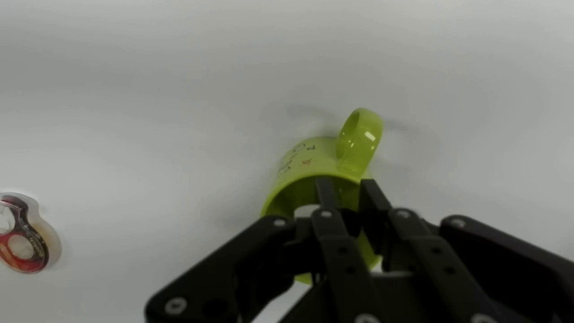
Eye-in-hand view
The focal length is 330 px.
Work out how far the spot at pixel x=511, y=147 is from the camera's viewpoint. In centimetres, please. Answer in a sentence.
The spot at pixel x=511, y=147 is at a depth of 27.9 centimetres.

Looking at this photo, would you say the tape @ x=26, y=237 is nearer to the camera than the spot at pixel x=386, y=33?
no

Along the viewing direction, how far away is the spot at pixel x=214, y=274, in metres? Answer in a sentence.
The spot at pixel x=214, y=274 lies at roughly 0.093 metres from the camera.

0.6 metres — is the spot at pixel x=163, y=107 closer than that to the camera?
yes

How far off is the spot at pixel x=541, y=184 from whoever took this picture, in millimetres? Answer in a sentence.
The distance from the camera to the spot at pixel x=541, y=184 is 286 millimetres.

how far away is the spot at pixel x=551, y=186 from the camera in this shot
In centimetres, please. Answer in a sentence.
The spot at pixel x=551, y=186 sits 28.6 centimetres from the camera.

